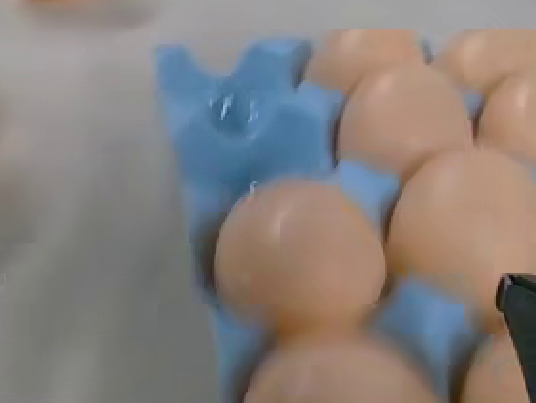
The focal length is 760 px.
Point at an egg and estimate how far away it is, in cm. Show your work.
Pixel: (298, 247)
Edge pixels: (214, 256), (384, 256)
Apparent size = 384 - 214 = 170 px
Actual size ~ 4.1 cm
Depth = focal length * actual size / apparent size = 760 * 4.1 / 170 = 18.3 cm
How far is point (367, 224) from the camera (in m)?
0.19
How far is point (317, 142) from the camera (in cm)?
23.4
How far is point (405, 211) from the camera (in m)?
0.19
